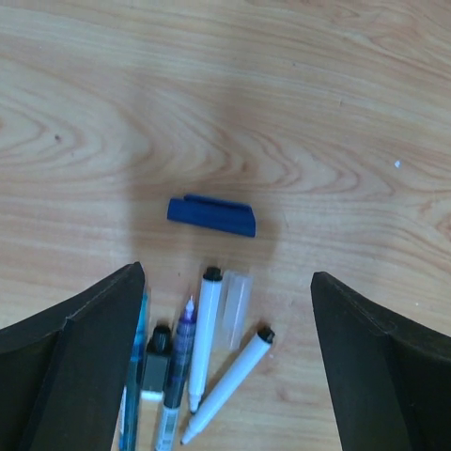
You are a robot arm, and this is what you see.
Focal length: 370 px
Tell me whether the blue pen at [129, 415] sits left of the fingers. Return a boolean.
True
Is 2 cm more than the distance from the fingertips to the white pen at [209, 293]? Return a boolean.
False
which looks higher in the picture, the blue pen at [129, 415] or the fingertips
The fingertips.
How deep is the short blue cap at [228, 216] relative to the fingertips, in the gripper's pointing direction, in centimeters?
About 3.2 cm.
